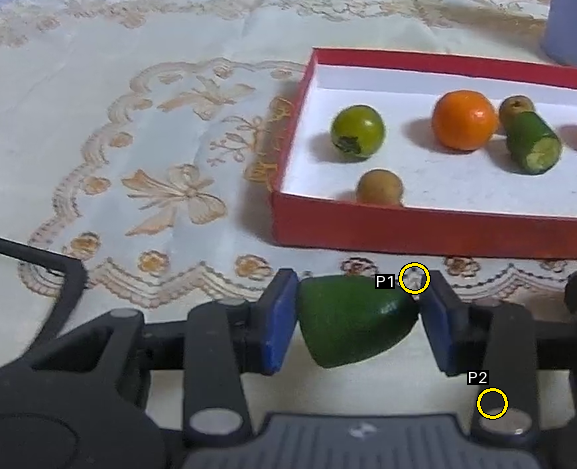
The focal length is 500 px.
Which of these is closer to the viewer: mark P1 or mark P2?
Mark P2.
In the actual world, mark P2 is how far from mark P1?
~17.8 centimetres.
